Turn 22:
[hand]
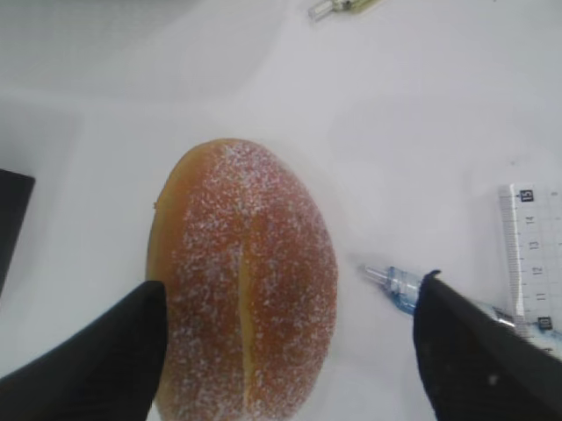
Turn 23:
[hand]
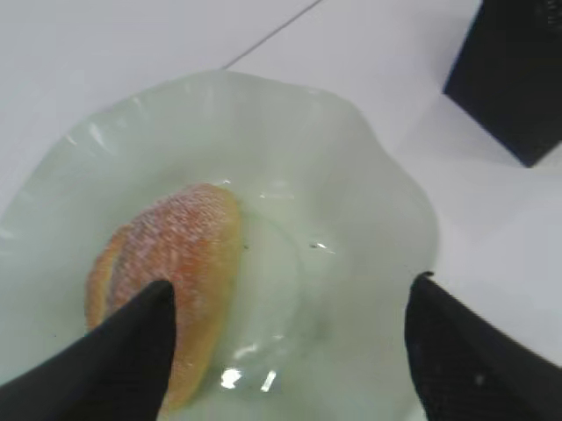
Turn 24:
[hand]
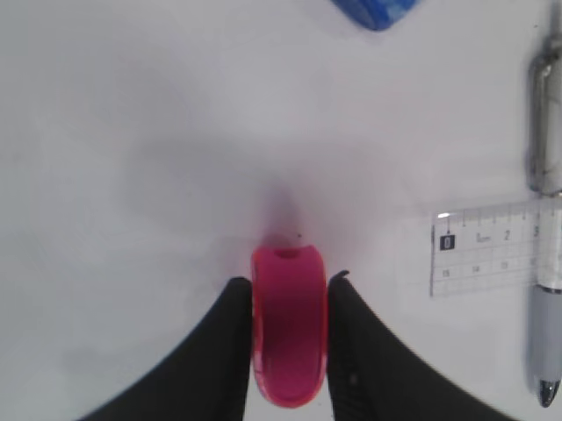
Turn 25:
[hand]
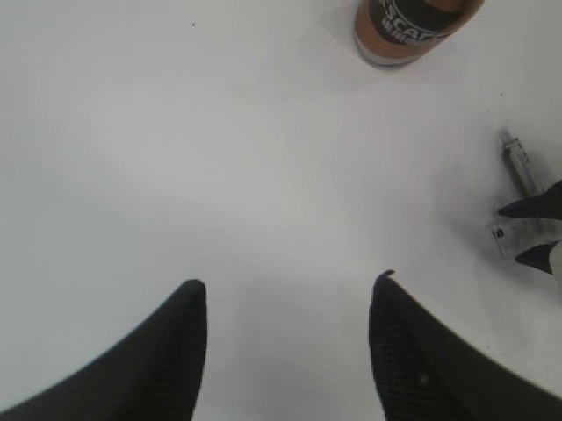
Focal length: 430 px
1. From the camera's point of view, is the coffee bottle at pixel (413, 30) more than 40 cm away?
No
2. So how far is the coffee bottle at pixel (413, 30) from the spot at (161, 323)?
22.9 cm
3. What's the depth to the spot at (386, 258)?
31.7 cm
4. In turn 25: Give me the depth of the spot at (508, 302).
33.1 cm
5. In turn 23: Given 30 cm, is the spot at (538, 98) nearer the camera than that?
Yes
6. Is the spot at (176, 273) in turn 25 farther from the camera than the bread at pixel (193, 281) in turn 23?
Yes
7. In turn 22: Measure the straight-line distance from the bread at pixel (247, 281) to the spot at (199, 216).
2.4 cm
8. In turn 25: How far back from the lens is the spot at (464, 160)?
32.8 cm
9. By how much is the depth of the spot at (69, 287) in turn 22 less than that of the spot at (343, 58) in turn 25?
12.0 cm
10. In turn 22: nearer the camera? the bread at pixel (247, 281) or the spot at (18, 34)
The bread at pixel (247, 281)
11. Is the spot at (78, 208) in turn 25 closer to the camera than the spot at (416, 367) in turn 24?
No
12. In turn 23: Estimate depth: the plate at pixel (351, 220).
24.8 cm
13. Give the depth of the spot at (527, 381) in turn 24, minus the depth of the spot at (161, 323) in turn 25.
8.0 cm
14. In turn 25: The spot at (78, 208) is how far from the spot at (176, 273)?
7.7 cm
